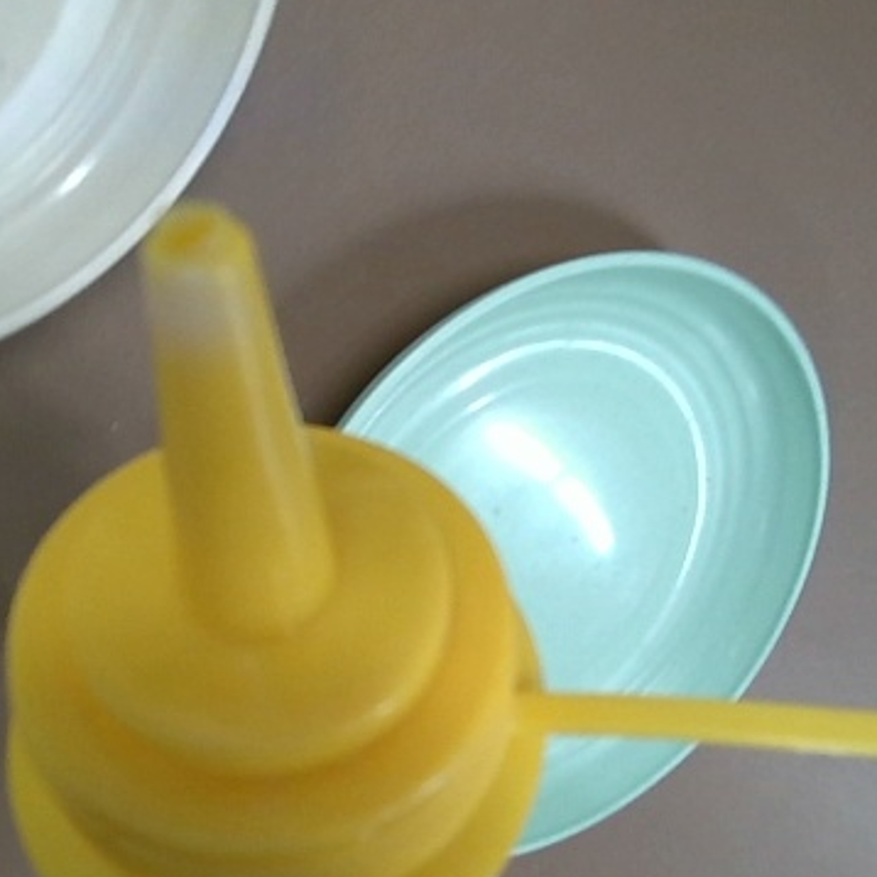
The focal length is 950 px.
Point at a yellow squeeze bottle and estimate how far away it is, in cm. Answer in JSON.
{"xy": [275, 767], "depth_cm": 7.8}
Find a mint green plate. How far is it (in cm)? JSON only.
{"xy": [618, 405], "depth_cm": 28.7}
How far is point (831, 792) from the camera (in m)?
0.466
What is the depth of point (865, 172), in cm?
30.2
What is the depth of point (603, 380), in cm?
27.9
